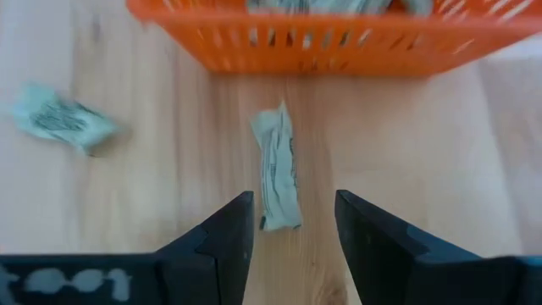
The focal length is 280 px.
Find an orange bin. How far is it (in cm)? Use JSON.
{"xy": [395, 43], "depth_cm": 10.4}
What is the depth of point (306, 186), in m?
0.135
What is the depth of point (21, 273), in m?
0.034
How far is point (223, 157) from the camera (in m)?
0.137
